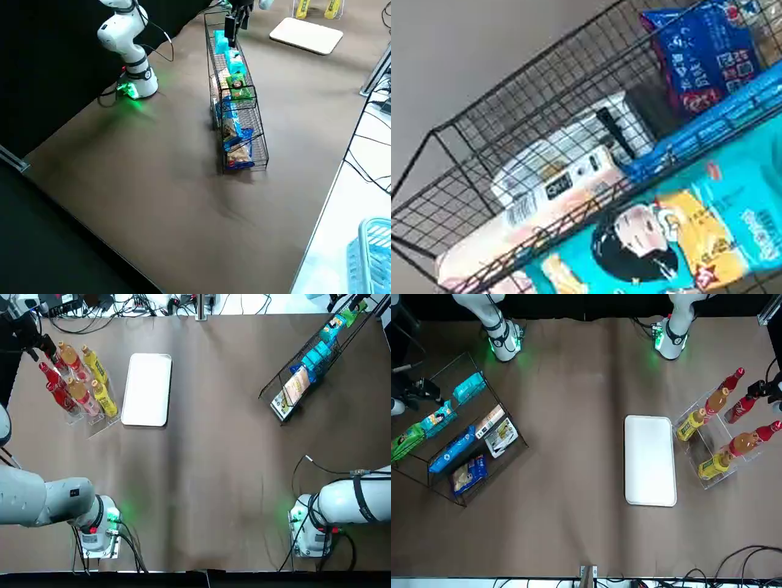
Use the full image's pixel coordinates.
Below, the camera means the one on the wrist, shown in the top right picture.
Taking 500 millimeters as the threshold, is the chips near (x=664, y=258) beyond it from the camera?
nope
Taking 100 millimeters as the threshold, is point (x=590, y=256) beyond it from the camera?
yep
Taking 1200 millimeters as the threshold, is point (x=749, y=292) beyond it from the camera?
nope
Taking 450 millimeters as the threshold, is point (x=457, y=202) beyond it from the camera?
yep
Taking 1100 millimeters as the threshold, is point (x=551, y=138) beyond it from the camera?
nope
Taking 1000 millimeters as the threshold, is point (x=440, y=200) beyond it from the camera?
nope
